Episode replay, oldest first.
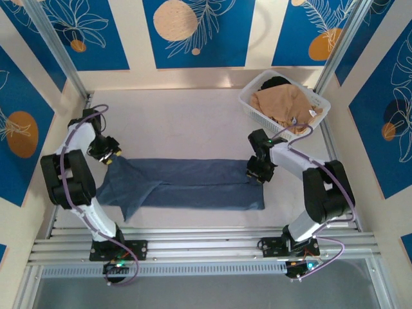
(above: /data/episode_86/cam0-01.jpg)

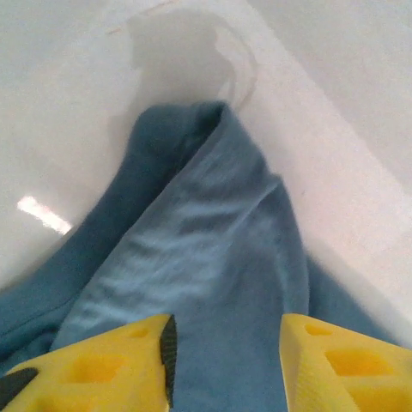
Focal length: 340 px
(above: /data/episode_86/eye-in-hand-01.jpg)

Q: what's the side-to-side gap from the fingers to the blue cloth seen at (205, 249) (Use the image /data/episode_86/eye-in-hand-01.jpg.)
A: Left: 0.8 cm
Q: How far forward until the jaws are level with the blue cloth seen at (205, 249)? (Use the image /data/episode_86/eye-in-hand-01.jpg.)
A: 3.9 cm
